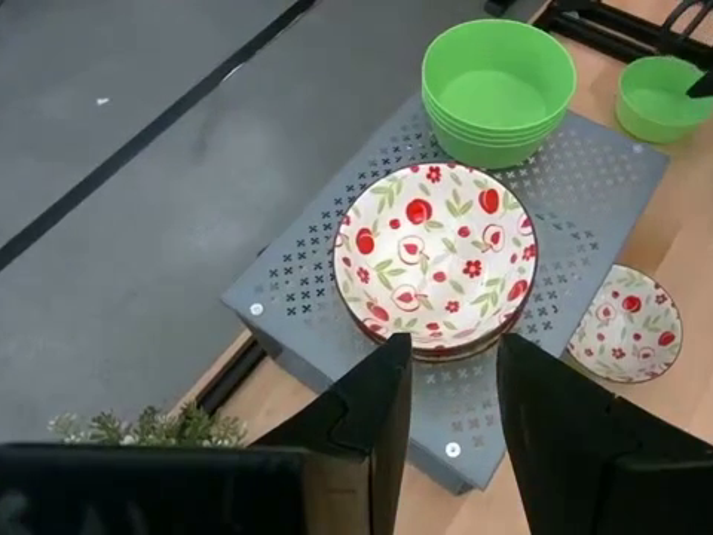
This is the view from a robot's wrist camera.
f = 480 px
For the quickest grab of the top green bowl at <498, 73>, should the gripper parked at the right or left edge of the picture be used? Right
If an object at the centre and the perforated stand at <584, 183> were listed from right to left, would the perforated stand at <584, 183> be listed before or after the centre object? Before
